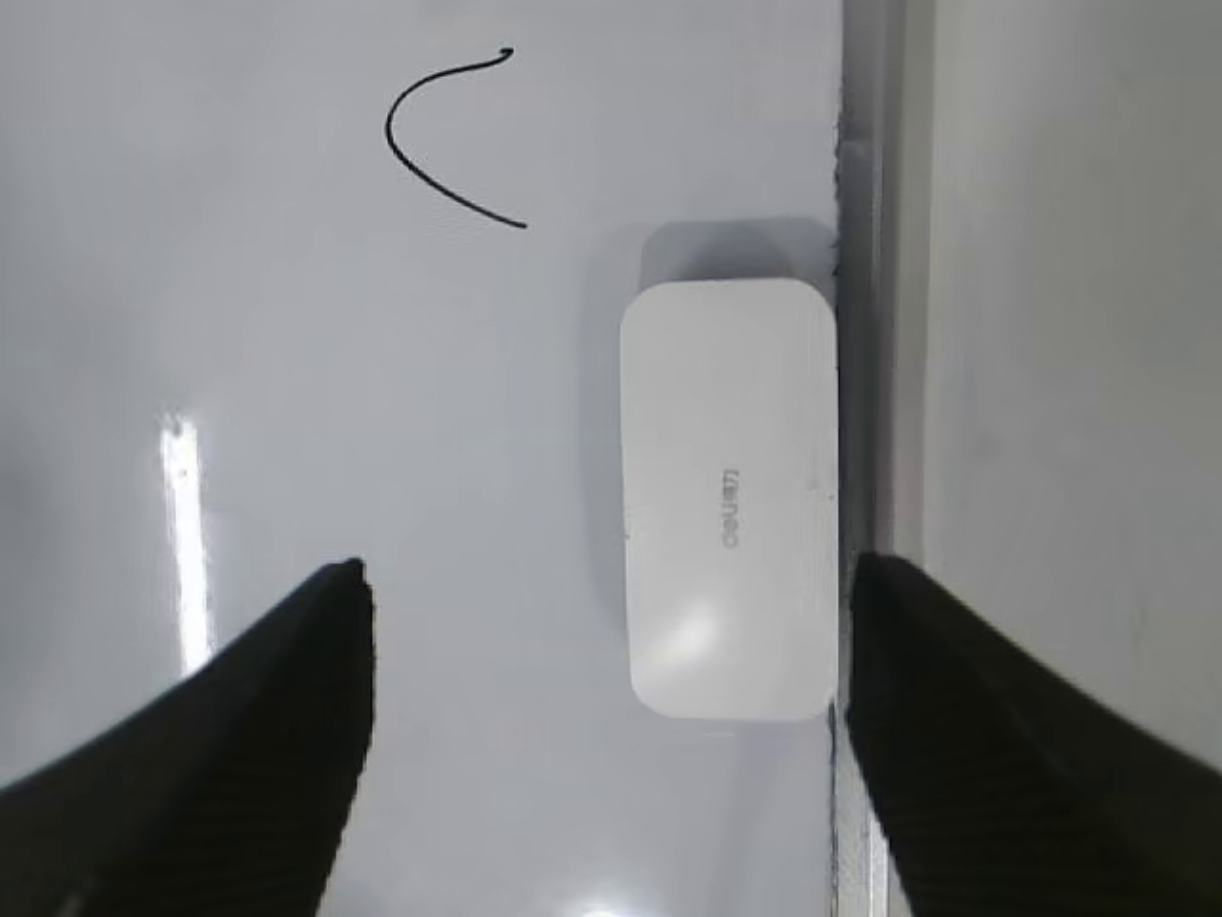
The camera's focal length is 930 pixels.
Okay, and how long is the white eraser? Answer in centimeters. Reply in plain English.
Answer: Estimated 14.1 centimetres.
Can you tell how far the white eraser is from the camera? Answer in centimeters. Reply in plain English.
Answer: Its depth is about 29.5 centimetres.
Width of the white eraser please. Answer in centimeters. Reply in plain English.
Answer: 6.7 centimetres or so.
